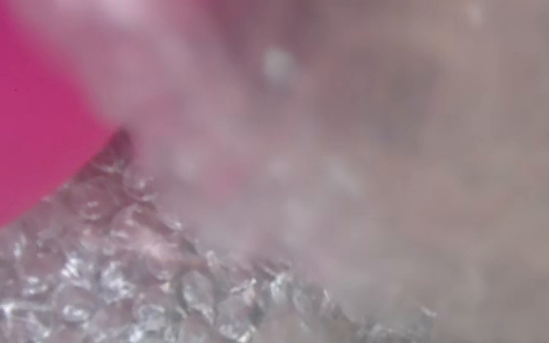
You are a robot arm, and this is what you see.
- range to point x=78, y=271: 12 centimetres
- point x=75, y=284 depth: 12 centimetres
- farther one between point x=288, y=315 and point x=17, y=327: Point x=17, y=327
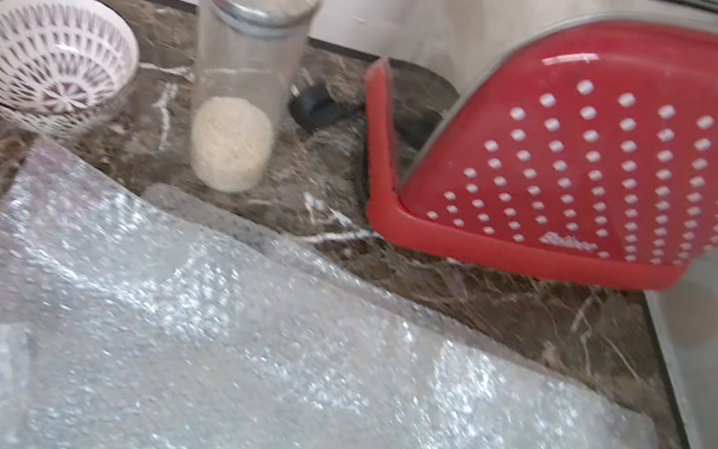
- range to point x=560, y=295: 42 centimetres
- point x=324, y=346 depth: 28 centimetres
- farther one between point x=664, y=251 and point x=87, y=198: Point x=664, y=251
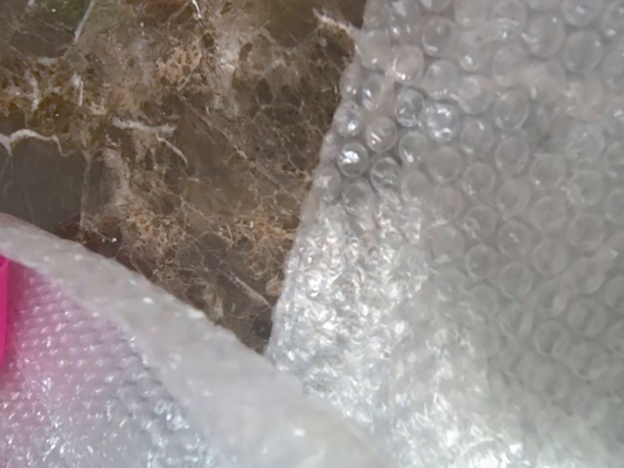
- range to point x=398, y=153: 13 centimetres
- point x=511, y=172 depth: 11 centimetres
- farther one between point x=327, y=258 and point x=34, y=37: Point x=34, y=37
